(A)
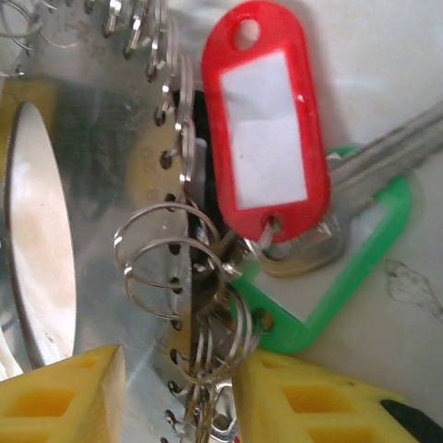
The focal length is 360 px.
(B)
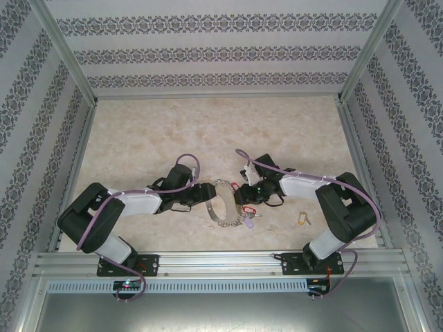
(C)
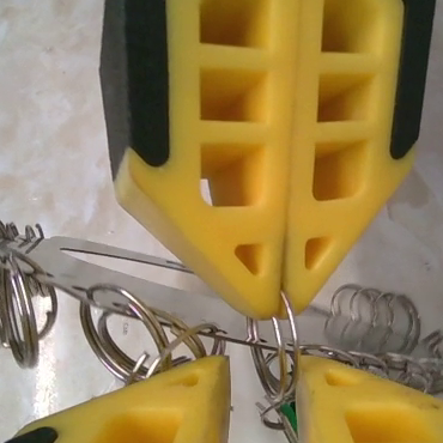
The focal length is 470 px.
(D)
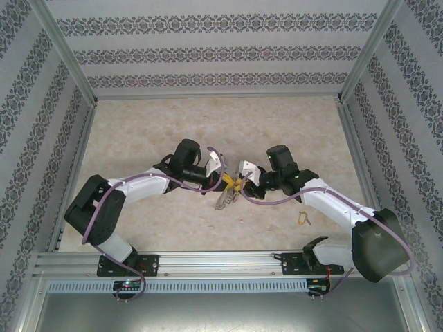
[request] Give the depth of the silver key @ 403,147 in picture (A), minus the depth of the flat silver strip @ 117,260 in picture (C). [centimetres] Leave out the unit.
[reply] -17.0
